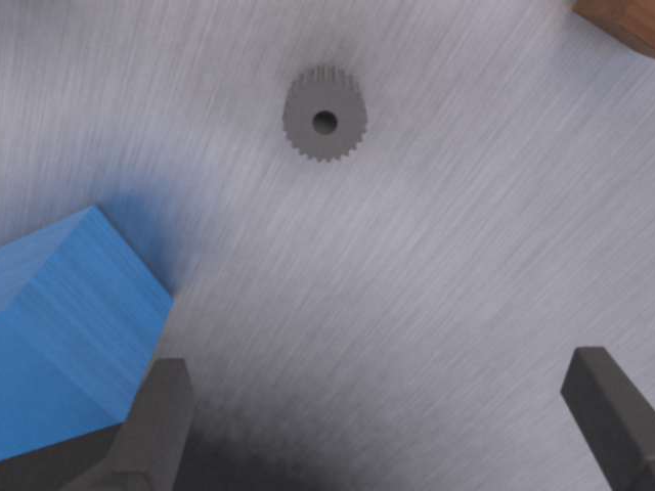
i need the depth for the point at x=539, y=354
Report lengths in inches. 10.4
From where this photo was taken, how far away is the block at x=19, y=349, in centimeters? 15.6
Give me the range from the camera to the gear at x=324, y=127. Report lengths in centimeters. 17.4
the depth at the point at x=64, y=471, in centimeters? 32.8
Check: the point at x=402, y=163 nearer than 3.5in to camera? no
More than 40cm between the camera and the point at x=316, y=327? no
